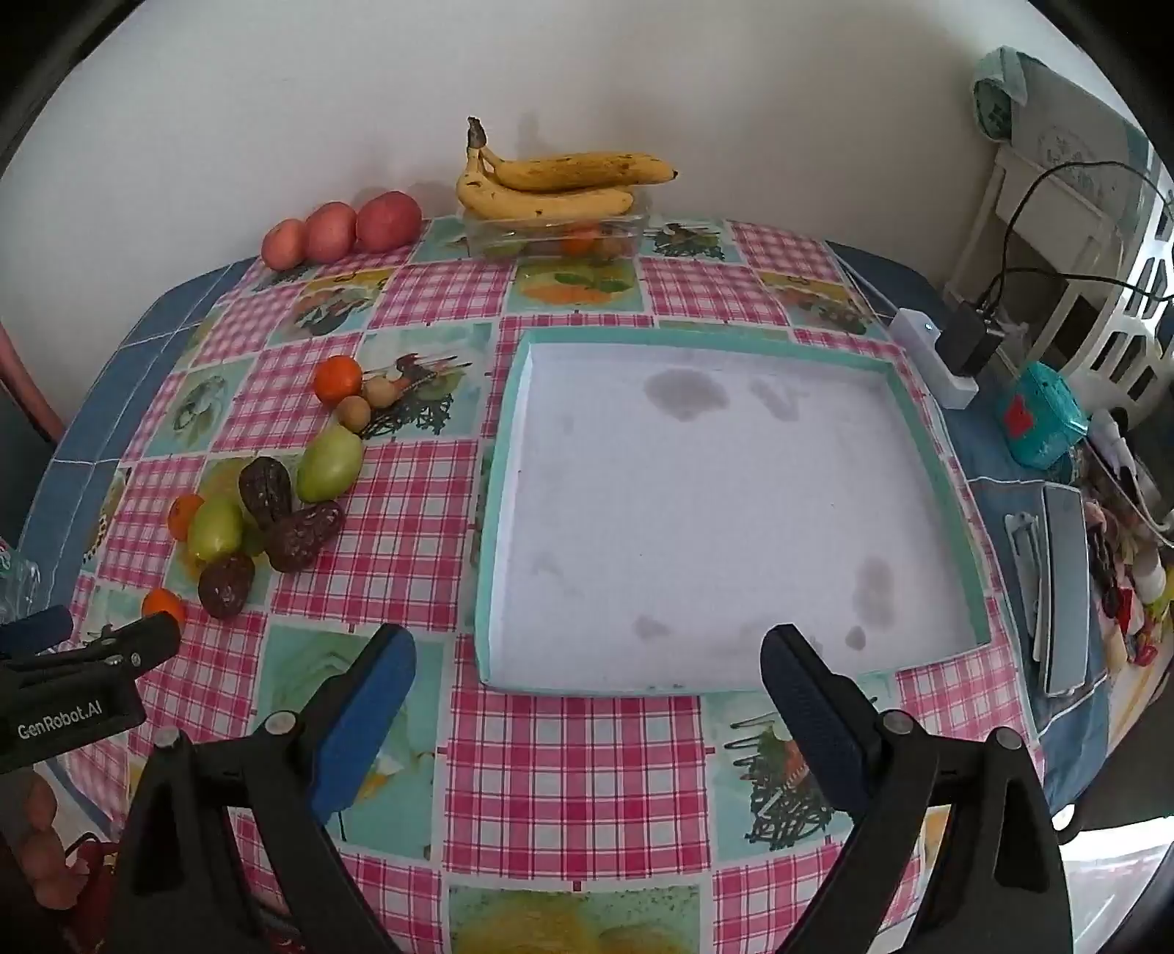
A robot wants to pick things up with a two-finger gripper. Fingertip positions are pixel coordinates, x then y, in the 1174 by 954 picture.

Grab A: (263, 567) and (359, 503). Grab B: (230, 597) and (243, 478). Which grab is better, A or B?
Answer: A

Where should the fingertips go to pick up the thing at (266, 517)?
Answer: [[278, 584], [285, 464]]

